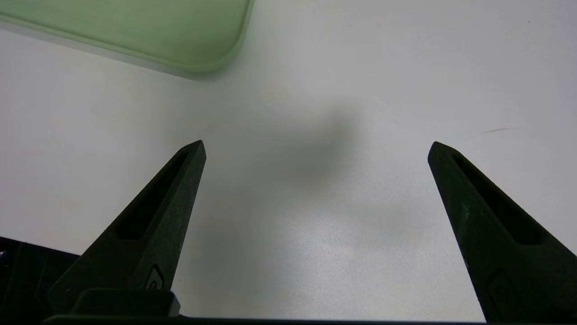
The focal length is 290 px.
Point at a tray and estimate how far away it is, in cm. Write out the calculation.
Position in the image: (189, 41)
Edge pixels: (38, 39), (244, 39)
Size in pixels = 244 - 38 = 206 px
Actual size ≈ 14.4 cm
Distance from the camera = focal length · actual size / size in pixels = 290 · 14.4 / 206 = 20.3 cm
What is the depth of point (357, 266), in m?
0.21
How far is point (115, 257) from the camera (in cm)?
6.6
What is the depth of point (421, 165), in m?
0.22
